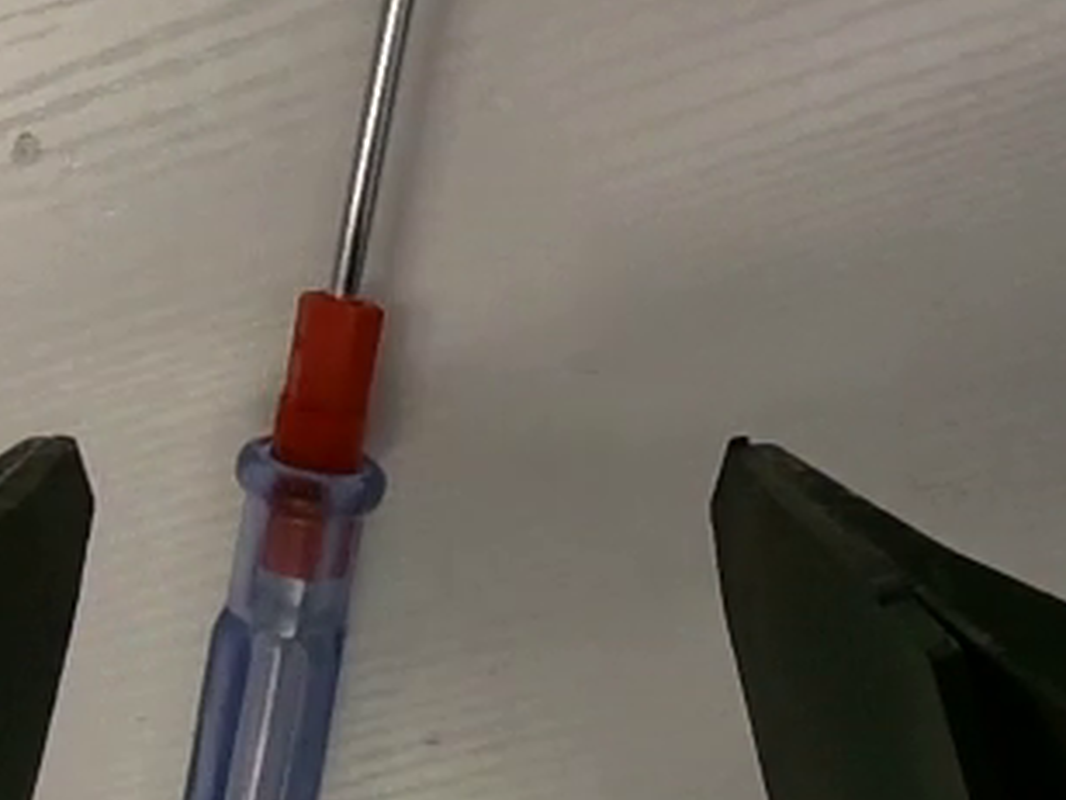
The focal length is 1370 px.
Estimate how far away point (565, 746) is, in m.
0.197
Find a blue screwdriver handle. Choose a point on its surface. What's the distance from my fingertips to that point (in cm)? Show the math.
Where the fingertips would meet: at (393, 473), depth ≈ 14.9 cm
Blue screwdriver handle: at (278, 635), depth ≈ 18.3 cm
Ahead = object depth − fingertip depth = 18.3 − 14.9 = 3.4 cm
Right of the fingertips ≈ -1.5 cm
Down from the fingertips ≈ 2.7 cm
Straight-line distance = √(ahead² + right² + down²) = √(3.4² + (-1.5)² + 2.7²) = 4.6 cm
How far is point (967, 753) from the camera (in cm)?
8.2
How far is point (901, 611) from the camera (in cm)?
9.4
